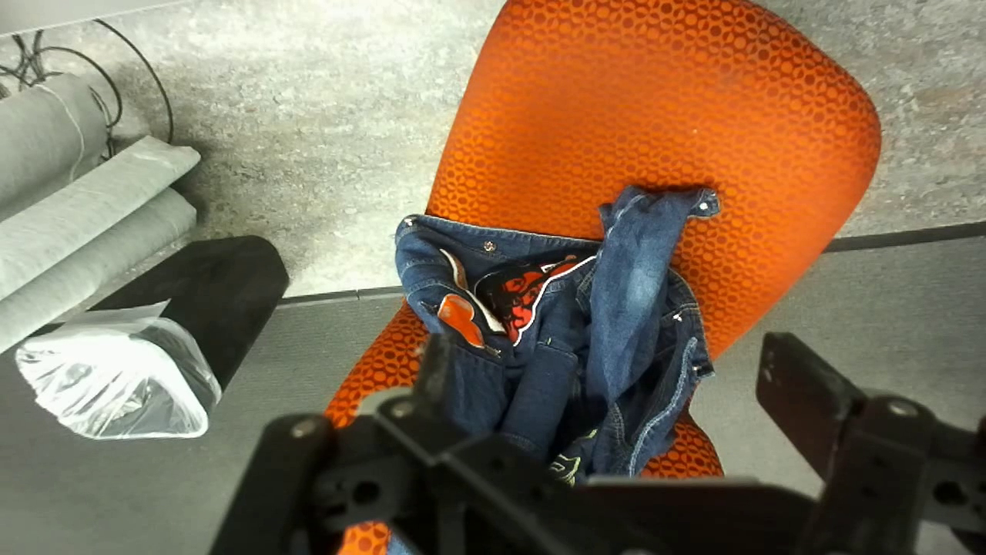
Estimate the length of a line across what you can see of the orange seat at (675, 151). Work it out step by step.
Real size ~ 49.5 cm
Endpoints: (481, 53), (835, 232)
Size in pixels = sqrt((835 - 481)**2 + (232 - 53)**2) = 397 px
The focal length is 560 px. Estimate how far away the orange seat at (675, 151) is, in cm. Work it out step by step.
Distance from the camera = focal length * real size / size in pixels = 560 * 49.5 / 397 = 69.8 cm
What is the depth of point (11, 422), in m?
2.33
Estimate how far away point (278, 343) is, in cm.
181.7
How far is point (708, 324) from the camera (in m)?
0.79
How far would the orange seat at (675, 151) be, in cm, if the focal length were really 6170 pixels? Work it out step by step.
Distance from the camera = focal length * real size / size in pixels = 6170 * 49.5 / 397 = 769.3 cm
